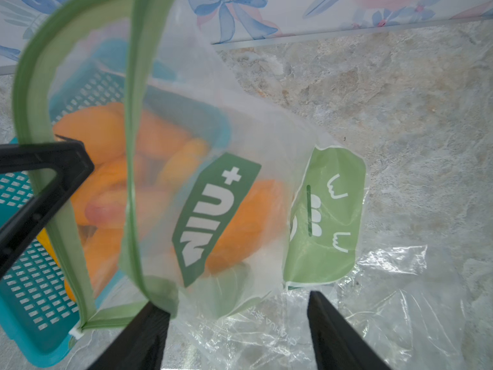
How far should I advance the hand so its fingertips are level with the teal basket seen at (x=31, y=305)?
11.6 cm

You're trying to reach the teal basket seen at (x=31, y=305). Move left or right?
left

